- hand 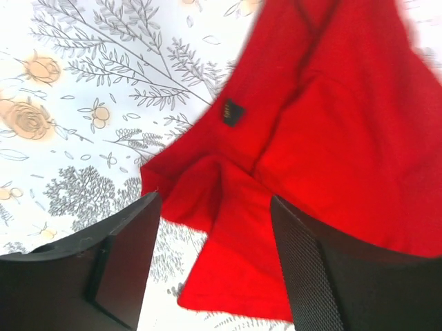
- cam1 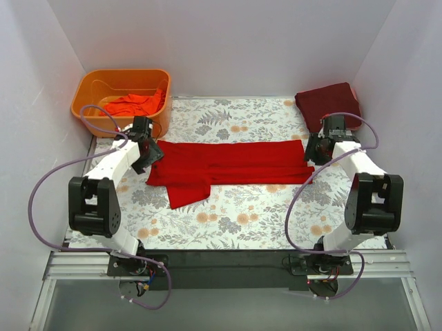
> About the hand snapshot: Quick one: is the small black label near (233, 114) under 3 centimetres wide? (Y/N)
Y
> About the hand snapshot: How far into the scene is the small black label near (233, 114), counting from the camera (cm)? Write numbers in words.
Nineteen centimetres
